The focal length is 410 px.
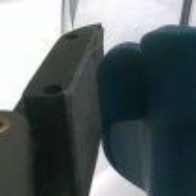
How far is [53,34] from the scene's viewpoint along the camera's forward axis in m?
0.296

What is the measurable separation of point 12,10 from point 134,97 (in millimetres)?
206

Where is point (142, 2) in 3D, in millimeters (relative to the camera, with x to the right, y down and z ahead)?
(13, -27, 115)

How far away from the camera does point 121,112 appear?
0.357 ft

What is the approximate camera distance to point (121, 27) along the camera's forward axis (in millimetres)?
123

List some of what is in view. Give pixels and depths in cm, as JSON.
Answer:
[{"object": "teal side latch", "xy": [183, 115], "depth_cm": 9.7}]

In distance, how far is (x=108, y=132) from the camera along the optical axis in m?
0.121

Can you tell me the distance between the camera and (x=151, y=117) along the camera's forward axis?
0.333 feet

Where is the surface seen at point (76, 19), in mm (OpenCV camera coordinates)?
(-7, -27, 145)

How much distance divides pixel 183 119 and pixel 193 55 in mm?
16

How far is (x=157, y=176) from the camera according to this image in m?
0.106

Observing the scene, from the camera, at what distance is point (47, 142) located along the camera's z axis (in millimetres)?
84

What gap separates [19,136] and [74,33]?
0.136ft

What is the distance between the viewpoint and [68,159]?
0.084 meters

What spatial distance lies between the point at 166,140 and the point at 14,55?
18.8cm
